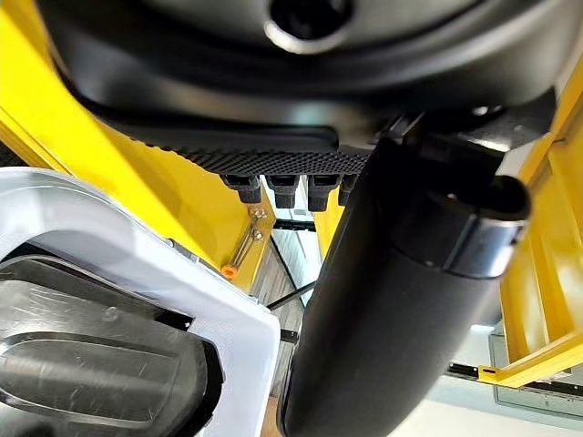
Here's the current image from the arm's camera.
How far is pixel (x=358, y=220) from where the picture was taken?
Depth: 6.8 centimeters.

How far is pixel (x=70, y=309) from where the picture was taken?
Depth: 19.9 centimeters.

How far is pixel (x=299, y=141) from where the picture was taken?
Depth: 6.3 centimeters.

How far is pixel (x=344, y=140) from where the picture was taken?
Depth: 6.3 centimeters.

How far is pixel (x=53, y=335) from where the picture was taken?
Depth: 19.0 centimeters.

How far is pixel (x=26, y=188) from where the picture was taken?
Depth: 11.6 centimeters.

